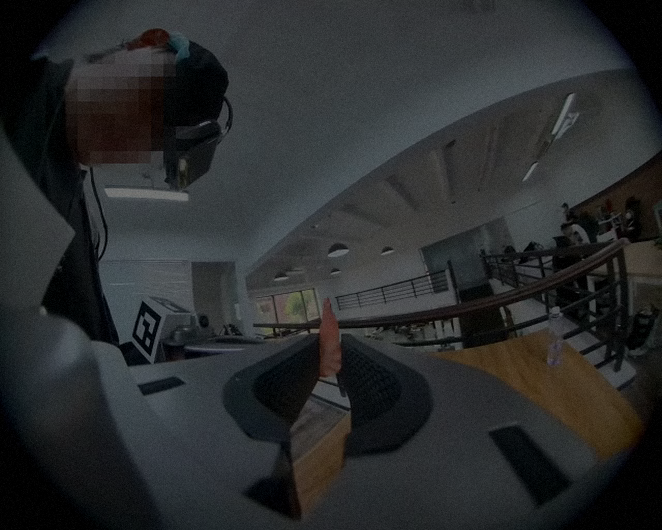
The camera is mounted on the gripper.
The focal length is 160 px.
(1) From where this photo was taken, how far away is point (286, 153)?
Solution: 2.01 metres.
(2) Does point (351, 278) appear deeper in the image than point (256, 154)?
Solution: Yes.
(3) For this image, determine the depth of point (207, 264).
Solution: 2.45 metres.
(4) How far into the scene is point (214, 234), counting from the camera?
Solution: 2.57 metres.
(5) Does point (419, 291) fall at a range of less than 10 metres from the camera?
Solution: Yes.
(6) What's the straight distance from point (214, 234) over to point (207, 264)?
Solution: 0.59 metres.
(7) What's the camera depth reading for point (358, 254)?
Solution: 6.76 metres.
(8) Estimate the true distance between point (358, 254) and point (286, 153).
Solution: 5.26 metres.
